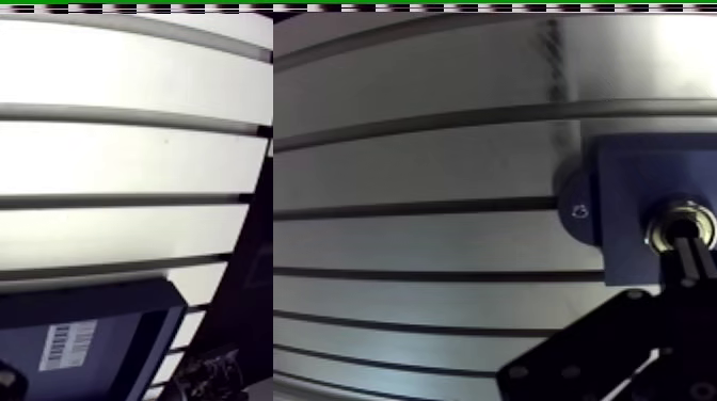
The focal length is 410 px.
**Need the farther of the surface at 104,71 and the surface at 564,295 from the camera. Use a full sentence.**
Of the surface at 104,71 and the surface at 564,295, the camera is farther from the surface at 564,295.

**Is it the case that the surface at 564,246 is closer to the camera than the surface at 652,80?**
Nope.

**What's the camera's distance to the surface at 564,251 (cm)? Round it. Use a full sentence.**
The range from the camera to the surface at 564,251 is 24 centimeters.

